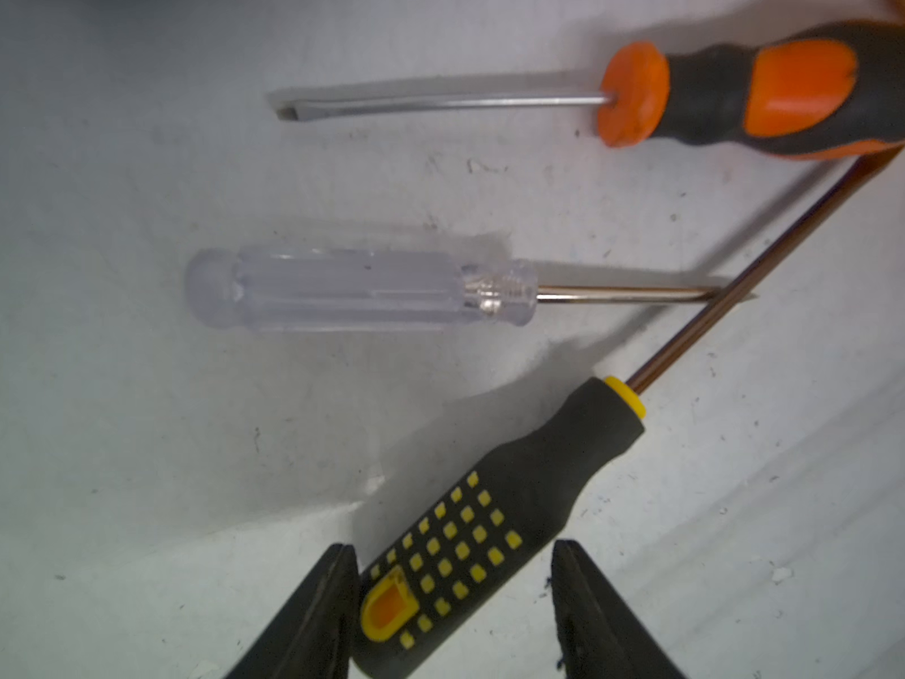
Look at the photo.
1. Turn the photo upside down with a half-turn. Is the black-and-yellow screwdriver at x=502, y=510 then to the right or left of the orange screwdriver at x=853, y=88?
right
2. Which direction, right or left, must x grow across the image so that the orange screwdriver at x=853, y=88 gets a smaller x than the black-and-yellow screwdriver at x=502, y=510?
left
